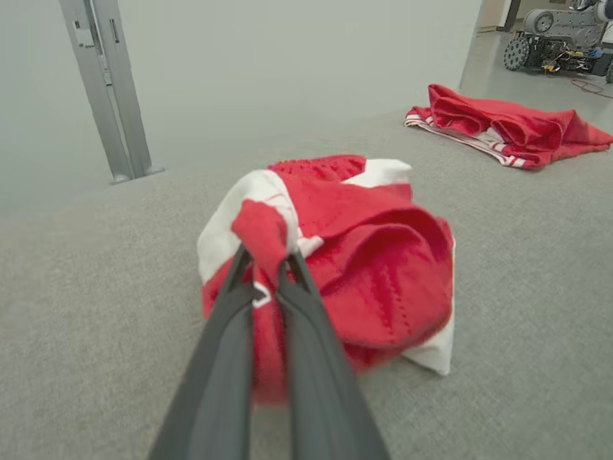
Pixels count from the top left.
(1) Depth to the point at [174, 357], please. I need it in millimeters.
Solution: Around 187 mm
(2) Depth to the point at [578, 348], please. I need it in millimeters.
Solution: Around 228 mm
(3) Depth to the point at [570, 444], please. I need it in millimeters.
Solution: Around 185 mm
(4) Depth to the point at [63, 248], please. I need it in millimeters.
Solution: Around 252 mm
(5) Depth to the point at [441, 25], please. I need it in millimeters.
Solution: Around 954 mm
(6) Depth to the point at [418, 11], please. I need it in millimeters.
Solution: Around 878 mm
